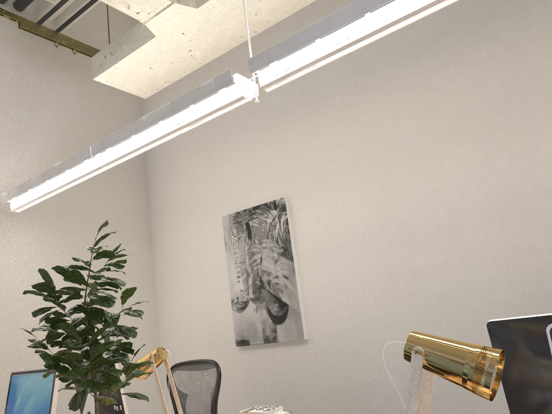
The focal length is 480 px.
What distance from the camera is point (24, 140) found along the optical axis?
4.24 metres

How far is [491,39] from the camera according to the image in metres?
3.22

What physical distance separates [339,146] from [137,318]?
2.61m

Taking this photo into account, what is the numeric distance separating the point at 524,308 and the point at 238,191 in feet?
8.29

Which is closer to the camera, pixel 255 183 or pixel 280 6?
pixel 280 6

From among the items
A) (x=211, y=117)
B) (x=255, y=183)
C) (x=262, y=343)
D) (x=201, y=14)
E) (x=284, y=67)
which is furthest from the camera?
(x=255, y=183)

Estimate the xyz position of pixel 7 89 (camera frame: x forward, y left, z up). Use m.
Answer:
(4.22, 2.37, 1.10)

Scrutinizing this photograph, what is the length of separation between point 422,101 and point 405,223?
901 millimetres

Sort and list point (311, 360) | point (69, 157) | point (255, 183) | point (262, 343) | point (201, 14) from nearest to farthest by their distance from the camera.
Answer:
point (201, 14)
point (69, 157)
point (311, 360)
point (262, 343)
point (255, 183)

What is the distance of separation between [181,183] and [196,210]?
1.25 ft

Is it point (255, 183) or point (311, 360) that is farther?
point (255, 183)

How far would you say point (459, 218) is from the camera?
3228 mm

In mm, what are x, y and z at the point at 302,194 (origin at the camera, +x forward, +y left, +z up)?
(4006, -224, 168)

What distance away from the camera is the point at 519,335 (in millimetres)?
1661

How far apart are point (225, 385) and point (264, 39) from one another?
10.4ft

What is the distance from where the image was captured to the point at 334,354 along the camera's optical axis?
368 centimetres

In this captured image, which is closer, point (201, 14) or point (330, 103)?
point (201, 14)

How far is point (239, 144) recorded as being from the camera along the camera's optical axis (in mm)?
4490

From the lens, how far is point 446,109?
11.0 feet

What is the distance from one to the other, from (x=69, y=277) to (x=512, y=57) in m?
2.96

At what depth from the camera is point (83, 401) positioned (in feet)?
10.3

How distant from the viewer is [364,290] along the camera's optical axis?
3.58m

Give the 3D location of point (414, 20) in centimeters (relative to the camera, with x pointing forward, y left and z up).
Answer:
(191, -55, 77)
